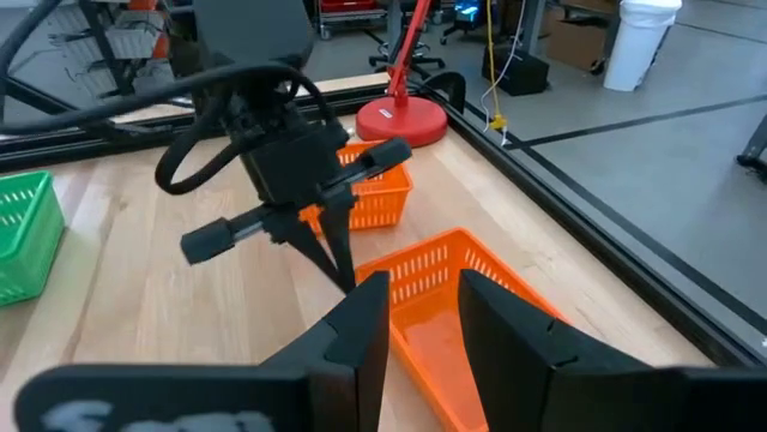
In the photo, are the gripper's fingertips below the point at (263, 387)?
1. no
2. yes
1. no
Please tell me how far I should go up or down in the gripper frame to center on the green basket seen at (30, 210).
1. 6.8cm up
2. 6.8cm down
2. 6.8cm down
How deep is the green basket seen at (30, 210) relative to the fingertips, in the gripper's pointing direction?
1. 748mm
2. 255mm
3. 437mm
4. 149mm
2. 255mm
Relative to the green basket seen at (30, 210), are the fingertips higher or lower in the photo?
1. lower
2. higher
1. lower
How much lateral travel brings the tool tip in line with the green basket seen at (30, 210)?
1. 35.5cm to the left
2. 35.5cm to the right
1. 35.5cm to the left
